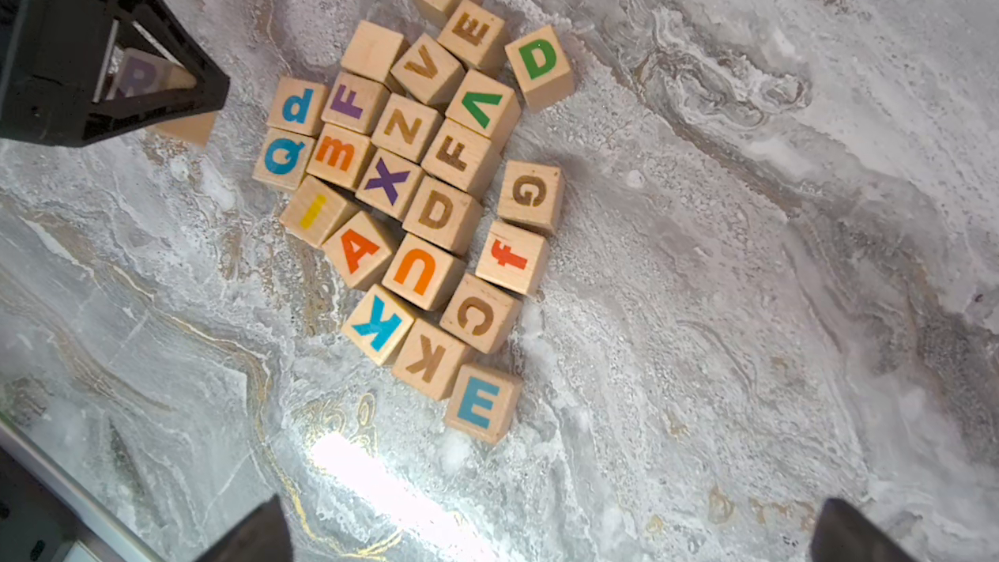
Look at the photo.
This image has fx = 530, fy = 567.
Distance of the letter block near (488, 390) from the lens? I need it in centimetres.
26.6cm
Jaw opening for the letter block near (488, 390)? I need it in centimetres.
3.3cm
